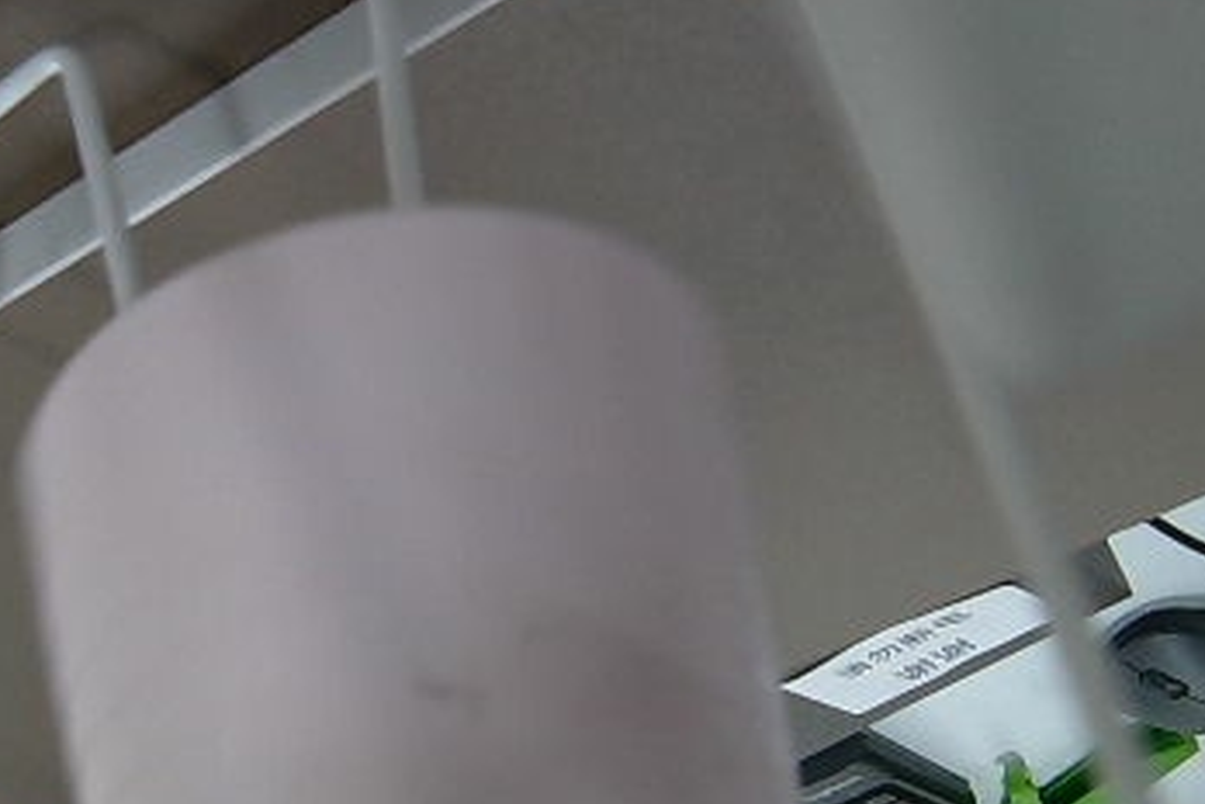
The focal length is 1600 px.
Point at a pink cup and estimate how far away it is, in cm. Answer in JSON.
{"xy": [406, 712], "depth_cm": 11.5}
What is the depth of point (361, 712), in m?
0.115
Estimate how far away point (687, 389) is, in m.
0.137
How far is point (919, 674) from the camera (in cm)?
53.9
